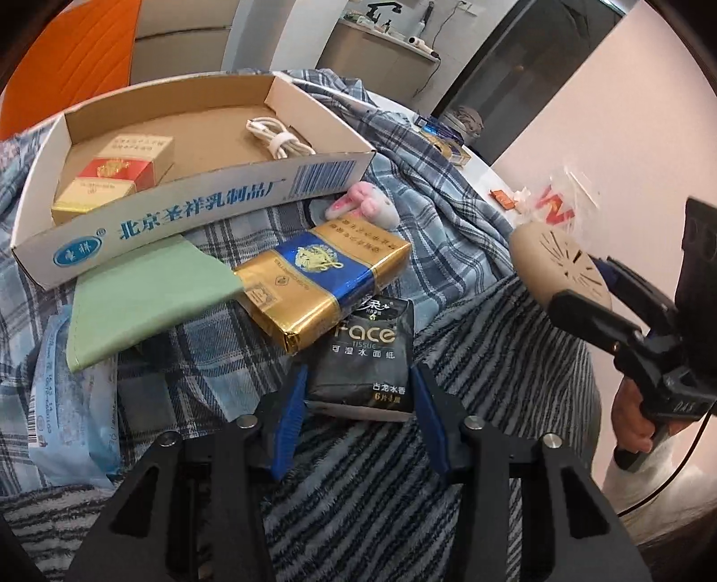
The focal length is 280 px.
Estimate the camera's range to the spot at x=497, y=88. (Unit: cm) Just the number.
211.7
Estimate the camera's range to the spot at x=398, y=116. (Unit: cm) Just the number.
30.8
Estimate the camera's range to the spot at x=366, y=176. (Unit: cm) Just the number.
23.0
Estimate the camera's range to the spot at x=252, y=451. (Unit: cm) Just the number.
6.2
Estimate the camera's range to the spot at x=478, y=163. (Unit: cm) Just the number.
43.9
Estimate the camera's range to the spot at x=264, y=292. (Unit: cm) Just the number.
11.5
